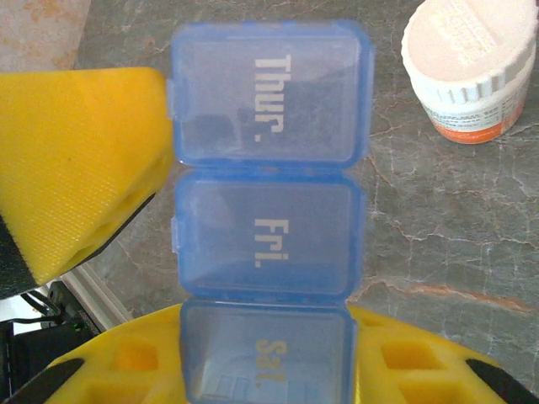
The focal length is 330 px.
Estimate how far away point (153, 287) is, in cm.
32.4
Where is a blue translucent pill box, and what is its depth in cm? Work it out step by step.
Location: (270, 98)
Edge pixels: (175, 212), (364, 212)
Span in the image = 364 - 175 = 189 px
True span ≈ 4.0 cm
Distance from the camera = focal length * true span / span in the image = 330 * 4.0 / 189 = 7.0 cm
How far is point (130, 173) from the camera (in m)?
0.073
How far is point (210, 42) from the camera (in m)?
0.064
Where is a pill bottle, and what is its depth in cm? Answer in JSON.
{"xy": [468, 50], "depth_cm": 11.2}
